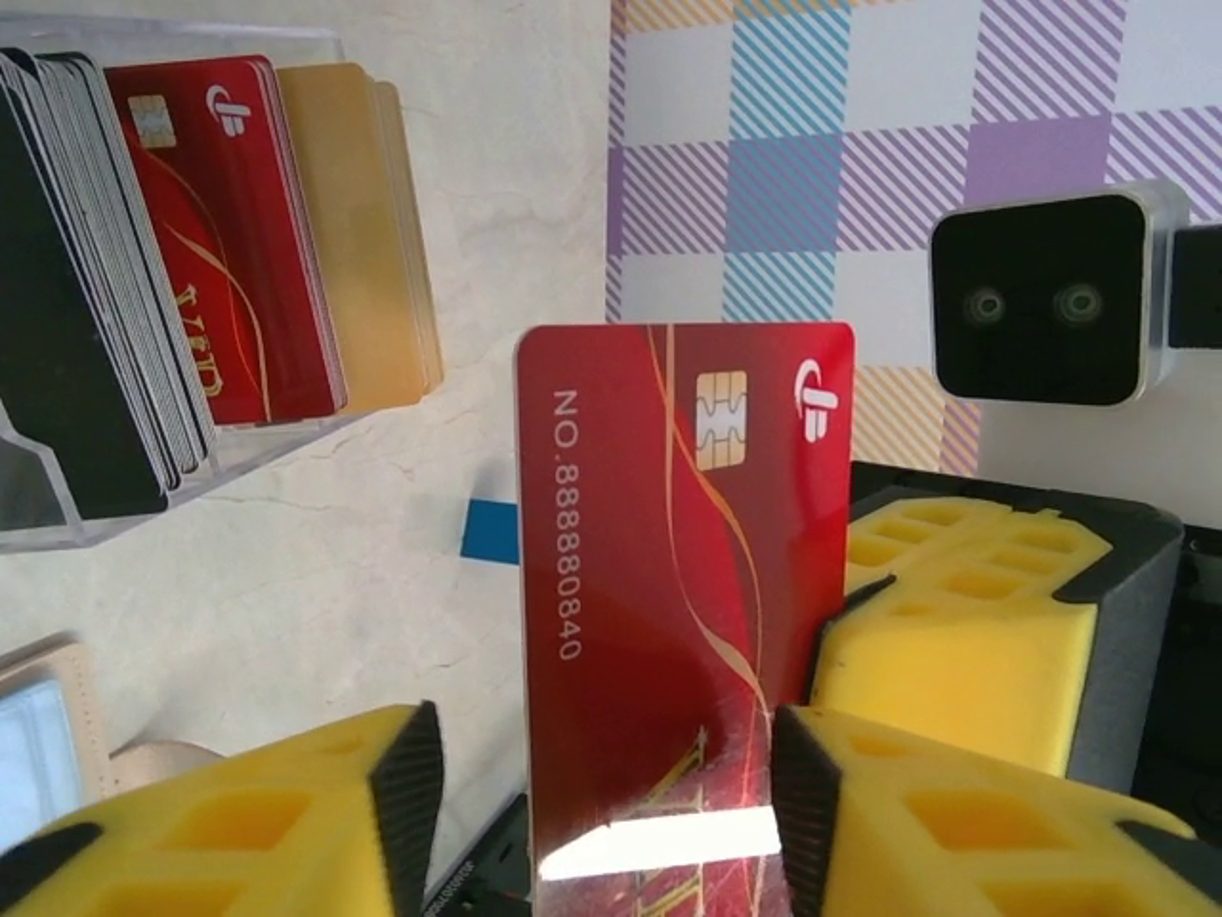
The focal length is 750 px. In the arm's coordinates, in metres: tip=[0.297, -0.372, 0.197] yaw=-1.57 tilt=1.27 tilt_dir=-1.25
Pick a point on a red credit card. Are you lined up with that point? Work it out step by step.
Red credit card: at (690, 574)
Spot straight below the gripper: (606, 744)
Offset right in the image ≈ 0.000 m
Offset up in the image ≈ 0.022 m
Image right, in the arm's axes = (cos(yaw), sin(yaw)) = (cos(-1.57), sin(-1.57)) = (0.001, -1.000)
Image up, in the arm's axes = (-sin(yaw), cos(yaw)) = (1.000, 0.001)
Move = offset right · image right + offset up · image up = 0.000 · (0.001, -1.000) + 0.022 · (1.000, 0.001) = (0.022, 0.000) m
Target = tip + move = (0.297, -0.372) + (0.022, 0.000) = (0.319, -0.372) m
Length of the move = √(0.022² + 0.000²) = 0.022 m
Lined up (within 0.02 m)? 0.022 ≥ 0.02, so no
